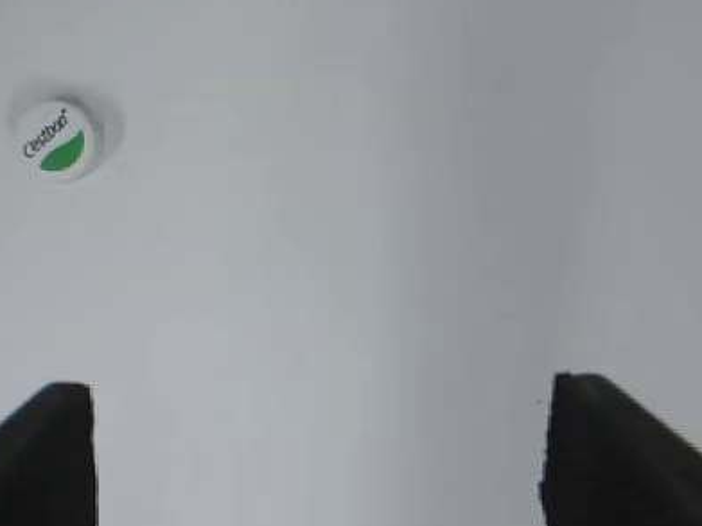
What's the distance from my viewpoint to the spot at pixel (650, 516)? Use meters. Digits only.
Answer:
0.089
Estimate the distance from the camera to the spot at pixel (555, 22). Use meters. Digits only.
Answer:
0.343
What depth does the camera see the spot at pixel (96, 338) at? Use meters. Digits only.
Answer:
0.351
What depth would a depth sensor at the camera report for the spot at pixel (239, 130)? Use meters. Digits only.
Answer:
0.345
